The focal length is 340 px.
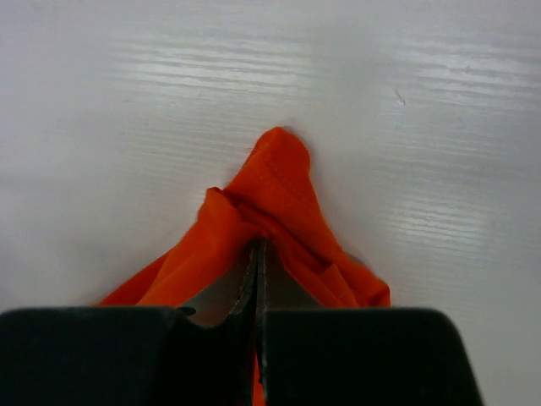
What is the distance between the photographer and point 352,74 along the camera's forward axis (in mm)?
140

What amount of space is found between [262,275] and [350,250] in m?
0.078

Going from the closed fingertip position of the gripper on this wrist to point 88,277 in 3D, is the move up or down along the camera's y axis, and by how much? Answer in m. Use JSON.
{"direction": "down", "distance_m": 0.026}

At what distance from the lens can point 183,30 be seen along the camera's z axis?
0.484 ft

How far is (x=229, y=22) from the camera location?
14.3 cm

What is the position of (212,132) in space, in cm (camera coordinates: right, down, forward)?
(-2.9, -3.5, 16.1)

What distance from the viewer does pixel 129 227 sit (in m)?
0.190

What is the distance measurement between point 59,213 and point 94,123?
6.4 cm

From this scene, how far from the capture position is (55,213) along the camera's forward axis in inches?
7.78

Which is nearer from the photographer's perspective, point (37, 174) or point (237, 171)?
point (237, 171)

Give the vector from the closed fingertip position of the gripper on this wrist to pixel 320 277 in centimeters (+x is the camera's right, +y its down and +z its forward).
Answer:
(2.8, 1.4, 0.6)

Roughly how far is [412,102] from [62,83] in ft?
0.554

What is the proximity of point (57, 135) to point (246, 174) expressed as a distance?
11.1 centimetres

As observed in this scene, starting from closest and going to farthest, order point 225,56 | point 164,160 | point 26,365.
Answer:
1. point 26,365
2. point 225,56
3. point 164,160

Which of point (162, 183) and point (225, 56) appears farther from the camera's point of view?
point (162, 183)

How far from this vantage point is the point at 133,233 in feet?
0.627

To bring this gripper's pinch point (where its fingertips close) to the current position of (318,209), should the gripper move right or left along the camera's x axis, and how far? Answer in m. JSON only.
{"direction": "right", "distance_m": 0.027}

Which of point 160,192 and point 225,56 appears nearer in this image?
point 225,56

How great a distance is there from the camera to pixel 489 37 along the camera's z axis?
0.126 m

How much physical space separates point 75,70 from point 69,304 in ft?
0.492

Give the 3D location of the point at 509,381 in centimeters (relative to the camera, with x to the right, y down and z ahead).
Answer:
(12.5, 9.3, 17.4)

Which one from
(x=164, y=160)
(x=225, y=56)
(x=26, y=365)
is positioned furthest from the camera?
(x=164, y=160)

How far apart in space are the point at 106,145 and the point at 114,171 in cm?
1.4

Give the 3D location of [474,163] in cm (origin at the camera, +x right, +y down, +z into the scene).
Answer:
(8.7, -1.8, 14.2)

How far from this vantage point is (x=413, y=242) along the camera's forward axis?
0.522 ft

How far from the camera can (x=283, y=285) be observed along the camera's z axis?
9.3 centimetres

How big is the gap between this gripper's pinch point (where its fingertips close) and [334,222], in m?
0.040
